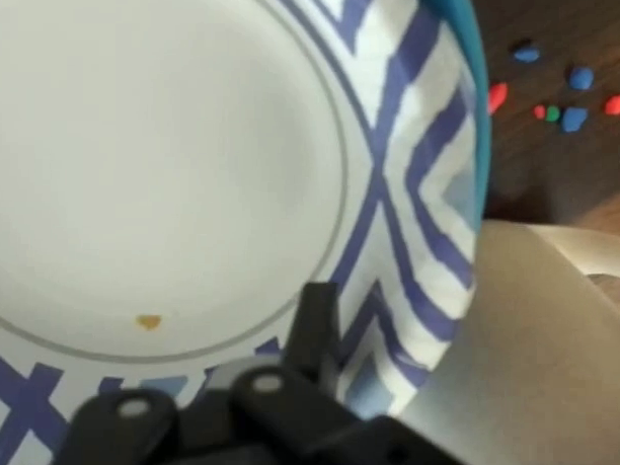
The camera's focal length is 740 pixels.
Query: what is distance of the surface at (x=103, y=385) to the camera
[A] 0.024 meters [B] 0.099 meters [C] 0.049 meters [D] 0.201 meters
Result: [D]
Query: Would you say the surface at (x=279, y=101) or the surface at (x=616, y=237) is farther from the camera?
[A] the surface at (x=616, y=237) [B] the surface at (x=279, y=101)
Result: [A]
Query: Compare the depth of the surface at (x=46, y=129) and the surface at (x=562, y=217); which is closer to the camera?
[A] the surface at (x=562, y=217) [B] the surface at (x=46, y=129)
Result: [B]
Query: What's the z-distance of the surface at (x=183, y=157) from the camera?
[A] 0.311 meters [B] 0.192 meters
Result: [B]
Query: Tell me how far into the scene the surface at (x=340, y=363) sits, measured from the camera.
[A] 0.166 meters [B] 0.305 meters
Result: [A]
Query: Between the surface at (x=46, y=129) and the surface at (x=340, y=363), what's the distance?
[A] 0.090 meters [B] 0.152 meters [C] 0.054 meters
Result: [A]
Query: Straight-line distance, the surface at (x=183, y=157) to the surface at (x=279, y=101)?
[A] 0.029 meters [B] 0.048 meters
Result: [A]
